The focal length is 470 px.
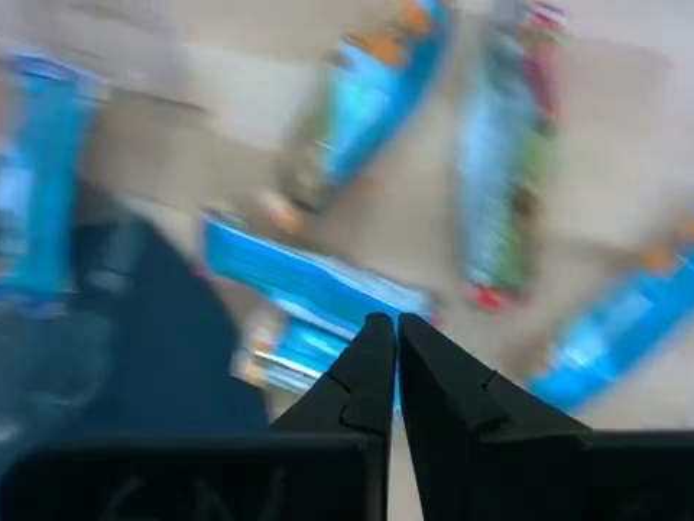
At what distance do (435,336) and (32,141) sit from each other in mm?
239

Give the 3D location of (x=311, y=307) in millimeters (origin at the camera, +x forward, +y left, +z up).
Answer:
(230, 17, -23)

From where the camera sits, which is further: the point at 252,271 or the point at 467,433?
the point at 252,271

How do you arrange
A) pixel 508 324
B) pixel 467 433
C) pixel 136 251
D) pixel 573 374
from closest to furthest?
pixel 467 433 → pixel 573 374 → pixel 508 324 → pixel 136 251

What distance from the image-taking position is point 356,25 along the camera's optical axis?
0.228 metres

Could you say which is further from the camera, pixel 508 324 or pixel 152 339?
pixel 152 339

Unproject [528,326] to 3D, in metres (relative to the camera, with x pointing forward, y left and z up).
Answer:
(0.224, -0.088, -0.032)

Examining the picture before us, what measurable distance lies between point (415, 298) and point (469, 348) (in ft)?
0.124

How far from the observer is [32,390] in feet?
0.929

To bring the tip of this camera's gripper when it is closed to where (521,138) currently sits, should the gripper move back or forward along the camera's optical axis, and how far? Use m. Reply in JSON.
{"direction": "forward", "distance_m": 0.089}

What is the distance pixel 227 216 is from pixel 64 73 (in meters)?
0.115

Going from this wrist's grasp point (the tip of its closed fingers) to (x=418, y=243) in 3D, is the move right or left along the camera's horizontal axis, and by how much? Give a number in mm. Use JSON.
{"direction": "right", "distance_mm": 22}

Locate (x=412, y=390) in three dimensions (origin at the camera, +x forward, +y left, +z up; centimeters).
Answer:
(8.8, -1.2, -2.4)

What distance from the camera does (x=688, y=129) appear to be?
203 mm

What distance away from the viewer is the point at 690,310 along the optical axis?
0.624ft

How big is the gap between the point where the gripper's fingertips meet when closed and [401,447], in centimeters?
15.7

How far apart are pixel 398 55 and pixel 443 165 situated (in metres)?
0.054

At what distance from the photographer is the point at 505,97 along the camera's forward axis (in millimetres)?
207

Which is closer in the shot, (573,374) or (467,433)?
(467,433)

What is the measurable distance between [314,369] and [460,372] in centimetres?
16.3

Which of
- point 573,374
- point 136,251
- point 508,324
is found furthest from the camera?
point 136,251

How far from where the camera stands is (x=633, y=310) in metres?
0.197

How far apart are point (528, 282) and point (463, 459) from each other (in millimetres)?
160

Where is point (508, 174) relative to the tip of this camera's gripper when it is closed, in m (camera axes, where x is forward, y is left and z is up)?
(0.091, -0.056, 0.055)

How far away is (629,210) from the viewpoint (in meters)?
0.211

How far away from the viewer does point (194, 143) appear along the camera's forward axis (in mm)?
252

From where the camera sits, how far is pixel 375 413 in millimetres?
63
